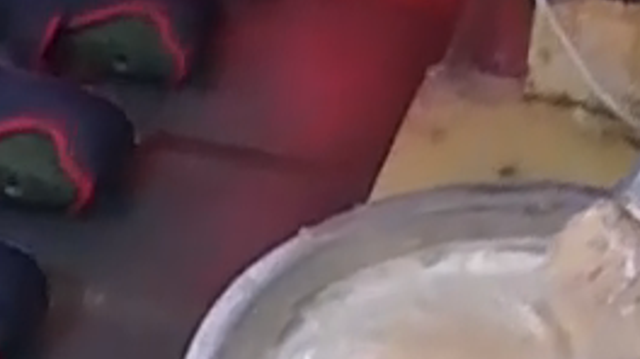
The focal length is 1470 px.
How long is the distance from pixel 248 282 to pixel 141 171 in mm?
338

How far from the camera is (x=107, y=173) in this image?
3.239 feet

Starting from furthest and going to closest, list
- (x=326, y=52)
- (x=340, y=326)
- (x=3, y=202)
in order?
(x=326, y=52) > (x=3, y=202) > (x=340, y=326)

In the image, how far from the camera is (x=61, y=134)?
0.976 metres

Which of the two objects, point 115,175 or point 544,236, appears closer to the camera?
point 544,236

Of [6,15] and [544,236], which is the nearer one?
[544,236]

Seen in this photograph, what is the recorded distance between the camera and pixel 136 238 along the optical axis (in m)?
0.962

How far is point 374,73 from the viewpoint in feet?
4.000

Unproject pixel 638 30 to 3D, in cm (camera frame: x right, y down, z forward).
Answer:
(21.0, -9.8, 96.4)

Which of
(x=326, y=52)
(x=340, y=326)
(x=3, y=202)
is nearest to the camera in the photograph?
(x=340, y=326)

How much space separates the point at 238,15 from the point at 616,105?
0.303 meters

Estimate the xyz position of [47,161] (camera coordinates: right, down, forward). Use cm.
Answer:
(-17.8, -1.2, 96.8)

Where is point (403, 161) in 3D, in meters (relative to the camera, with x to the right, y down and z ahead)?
(0.053, -0.011, 0.926)

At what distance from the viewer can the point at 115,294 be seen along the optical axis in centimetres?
91.5

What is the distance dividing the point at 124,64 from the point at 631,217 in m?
0.675

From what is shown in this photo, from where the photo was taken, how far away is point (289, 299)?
68.8cm

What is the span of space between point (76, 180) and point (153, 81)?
135 millimetres

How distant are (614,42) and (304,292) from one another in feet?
1.216

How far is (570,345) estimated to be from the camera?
0.693 metres

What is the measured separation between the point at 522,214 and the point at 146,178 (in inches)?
13.02

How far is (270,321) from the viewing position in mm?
681

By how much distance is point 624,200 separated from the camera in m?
0.464

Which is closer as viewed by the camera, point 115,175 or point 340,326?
point 340,326
